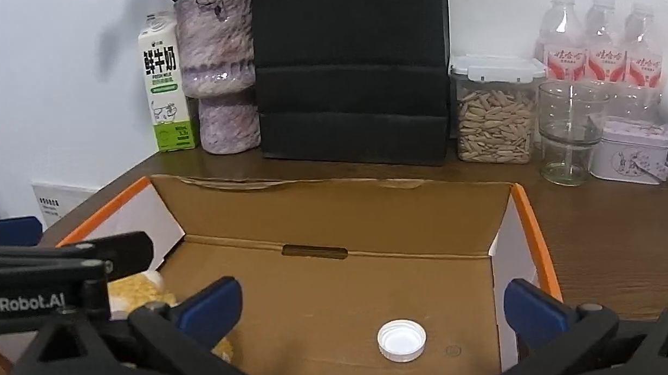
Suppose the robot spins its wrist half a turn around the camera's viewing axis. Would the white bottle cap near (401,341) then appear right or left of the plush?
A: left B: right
A: left
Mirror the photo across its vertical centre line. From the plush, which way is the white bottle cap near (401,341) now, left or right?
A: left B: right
A: left
